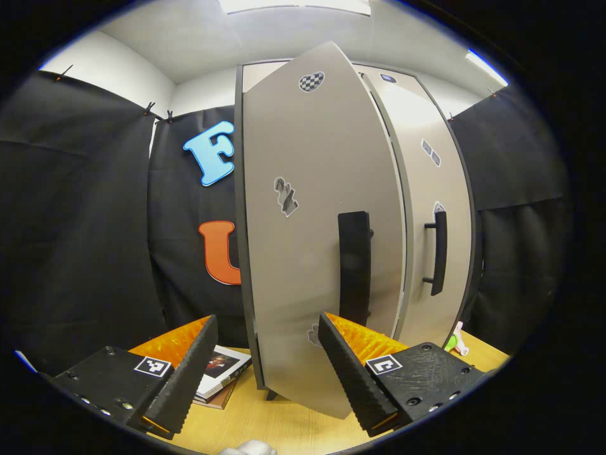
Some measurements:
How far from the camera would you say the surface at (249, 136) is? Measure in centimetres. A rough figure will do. 33 cm
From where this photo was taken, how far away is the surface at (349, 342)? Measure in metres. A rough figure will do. 0.10 m
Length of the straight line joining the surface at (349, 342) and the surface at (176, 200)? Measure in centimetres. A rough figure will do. 95 cm
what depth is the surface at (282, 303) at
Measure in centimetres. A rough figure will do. 30 cm
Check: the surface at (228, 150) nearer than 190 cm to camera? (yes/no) yes
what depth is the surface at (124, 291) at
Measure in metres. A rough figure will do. 0.53 m
